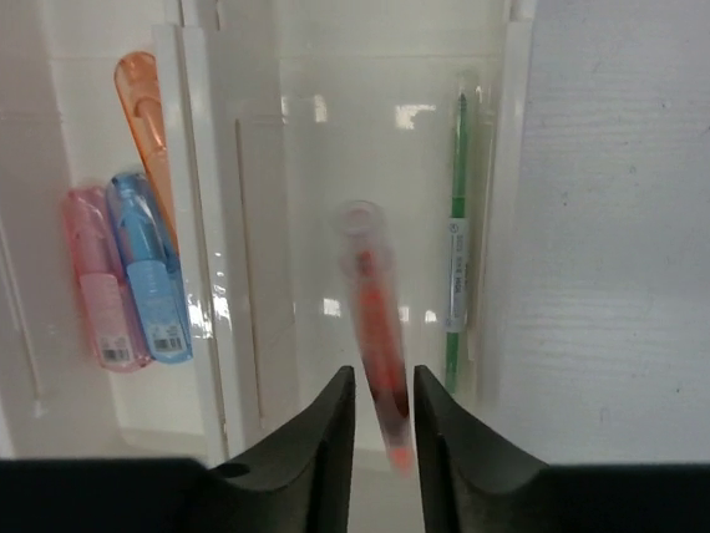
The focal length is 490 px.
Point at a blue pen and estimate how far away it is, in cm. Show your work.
Location: (151, 260)
Edges: (126, 173), (179, 361)
Size in pixels = sqrt((179 - 126)**2 + (361 - 173)**2) = 195 px
True size ~ 8.4 cm
Depth = focal length * true size / size in pixels = 490 * 8.4 / 195 = 21.1 cm
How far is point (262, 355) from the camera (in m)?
0.190
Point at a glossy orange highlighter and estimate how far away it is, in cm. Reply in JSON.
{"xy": [135, 74], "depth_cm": 18.6}
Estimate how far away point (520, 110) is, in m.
0.131
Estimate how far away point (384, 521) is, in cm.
21.9
